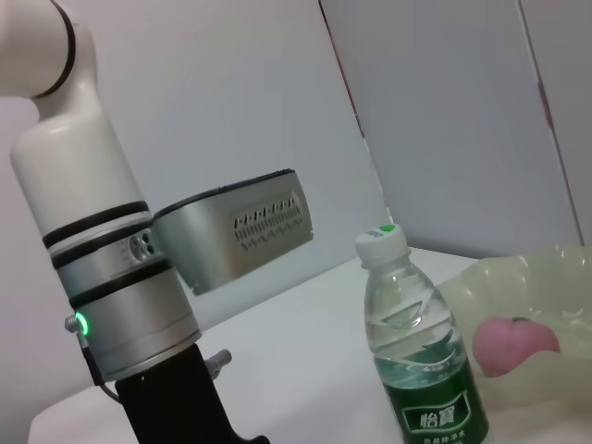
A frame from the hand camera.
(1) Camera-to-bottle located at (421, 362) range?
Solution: I'd estimate 352 mm.
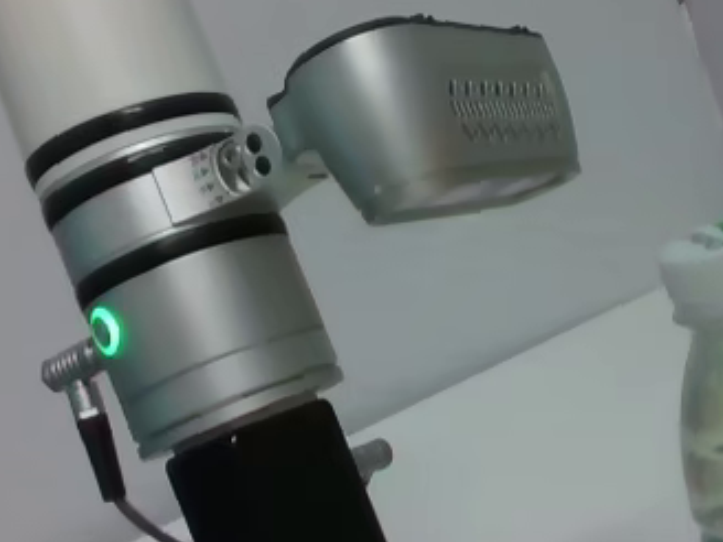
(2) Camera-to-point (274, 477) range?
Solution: I'd estimate 353 mm.
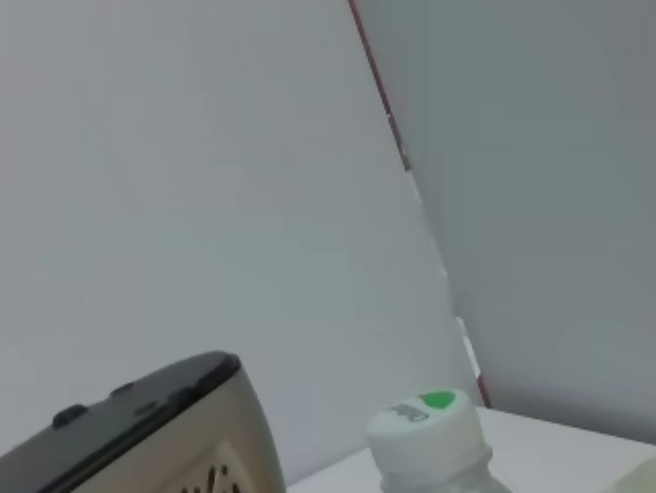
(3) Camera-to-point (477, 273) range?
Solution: I'd estimate 897 mm.
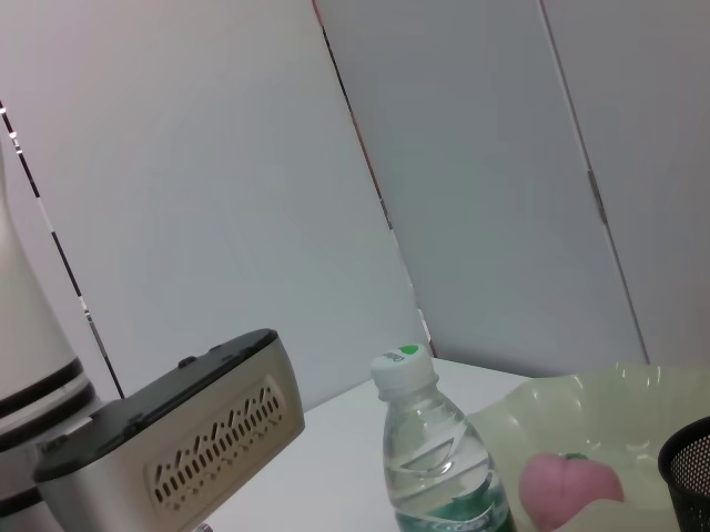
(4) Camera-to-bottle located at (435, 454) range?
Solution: I'd estimate 344 mm.
